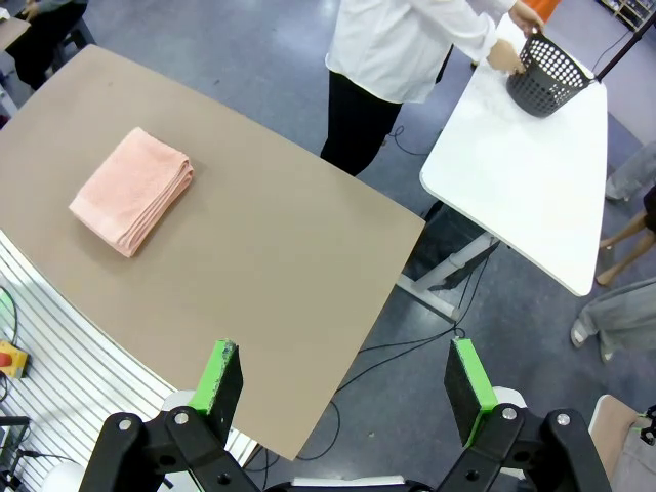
As far as I can tell, point (x=80, y=176) is seventy-five centimetres from the camera.
The range from the camera to the striped rack at (x=63, y=347) is seventy-four centimetres.
The camera sees point (x=122, y=144) at a depth of seventy-four centimetres.
The distance from point (x=207, y=32) to the striped rack at (x=63, y=347) is two hundred twenty-two centimetres.
